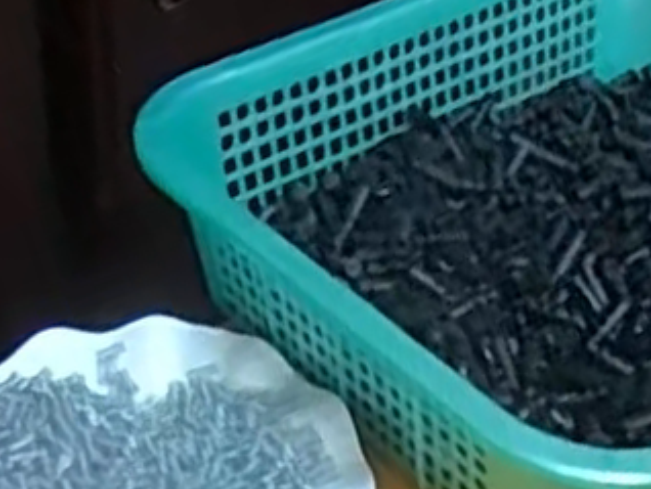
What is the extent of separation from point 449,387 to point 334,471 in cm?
8.7

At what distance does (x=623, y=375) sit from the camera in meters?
0.548

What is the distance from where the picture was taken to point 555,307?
22.80 inches

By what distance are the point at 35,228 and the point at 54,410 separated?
1.406ft

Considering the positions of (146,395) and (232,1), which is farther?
(232,1)

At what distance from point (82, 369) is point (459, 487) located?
0.172 metres

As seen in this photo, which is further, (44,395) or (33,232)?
(33,232)

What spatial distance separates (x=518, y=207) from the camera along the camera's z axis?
2.044 ft

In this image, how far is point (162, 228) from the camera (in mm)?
958

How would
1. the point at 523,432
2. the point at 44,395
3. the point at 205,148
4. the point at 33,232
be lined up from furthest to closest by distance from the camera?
the point at 33,232, the point at 205,148, the point at 44,395, the point at 523,432

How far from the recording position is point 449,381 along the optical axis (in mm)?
459

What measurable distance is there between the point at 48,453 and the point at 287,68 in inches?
8.74

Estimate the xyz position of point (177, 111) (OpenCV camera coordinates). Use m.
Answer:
(-0.066, -0.059, 0.586)

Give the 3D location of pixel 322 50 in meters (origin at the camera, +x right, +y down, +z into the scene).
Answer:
(-0.002, -0.093, 0.639)

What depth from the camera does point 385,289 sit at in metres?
0.566

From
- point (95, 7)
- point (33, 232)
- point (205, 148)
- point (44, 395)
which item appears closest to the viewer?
point (44, 395)

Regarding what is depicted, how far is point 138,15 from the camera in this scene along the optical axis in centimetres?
85.5

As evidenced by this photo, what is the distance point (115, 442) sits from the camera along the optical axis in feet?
1.706

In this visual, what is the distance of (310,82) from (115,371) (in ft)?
0.570

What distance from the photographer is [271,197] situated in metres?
0.646

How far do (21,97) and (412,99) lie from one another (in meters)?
0.302

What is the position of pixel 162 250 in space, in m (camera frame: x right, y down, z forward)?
(-0.120, 0.004, 0.961)

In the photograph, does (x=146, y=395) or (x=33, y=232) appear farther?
(x=33, y=232)
